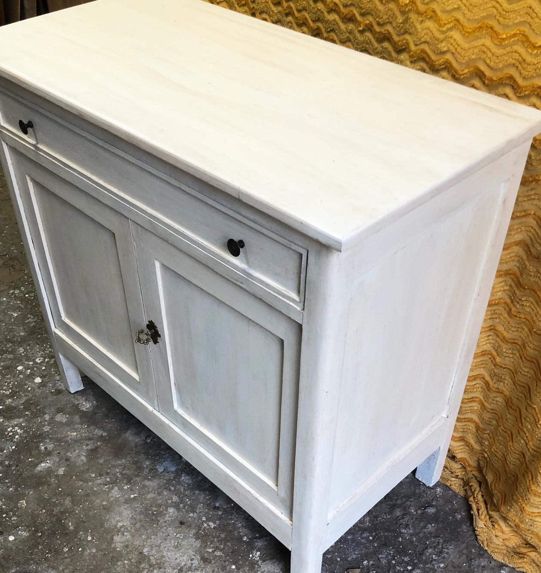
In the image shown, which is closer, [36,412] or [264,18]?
[264,18]

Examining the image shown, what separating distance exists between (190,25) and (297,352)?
0.73m

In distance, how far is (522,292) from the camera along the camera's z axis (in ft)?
4.11

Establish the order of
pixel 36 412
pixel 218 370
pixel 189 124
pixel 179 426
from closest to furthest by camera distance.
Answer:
1. pixel 189 124
2. pixel 218 370
3. pixel 179 426
4. pixel 36 412

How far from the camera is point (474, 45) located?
114 centimetres

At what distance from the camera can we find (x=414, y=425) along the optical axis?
130 cm

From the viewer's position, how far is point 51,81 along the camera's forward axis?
1112 mm

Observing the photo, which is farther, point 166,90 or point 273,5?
point 273,5

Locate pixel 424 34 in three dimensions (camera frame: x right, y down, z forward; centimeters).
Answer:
(27, -45, 120)

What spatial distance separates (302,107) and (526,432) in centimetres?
80

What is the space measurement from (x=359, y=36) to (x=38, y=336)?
1274 mm

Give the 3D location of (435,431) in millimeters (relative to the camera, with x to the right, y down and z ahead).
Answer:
(343, 302, 1385)

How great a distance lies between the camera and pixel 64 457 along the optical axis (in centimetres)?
163

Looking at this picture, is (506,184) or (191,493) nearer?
(506,184)

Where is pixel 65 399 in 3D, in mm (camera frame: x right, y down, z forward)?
(-557, 308, 1789)

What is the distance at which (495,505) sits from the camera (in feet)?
4.79

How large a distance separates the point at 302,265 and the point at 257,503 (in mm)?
604

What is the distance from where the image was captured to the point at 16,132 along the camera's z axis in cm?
134

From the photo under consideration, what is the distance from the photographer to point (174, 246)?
3.52 feet

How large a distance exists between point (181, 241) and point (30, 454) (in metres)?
0.90

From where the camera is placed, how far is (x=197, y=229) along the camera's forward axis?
39.6 inches

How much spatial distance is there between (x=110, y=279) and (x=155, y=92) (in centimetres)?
42

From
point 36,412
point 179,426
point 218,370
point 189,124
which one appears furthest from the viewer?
point 36,412
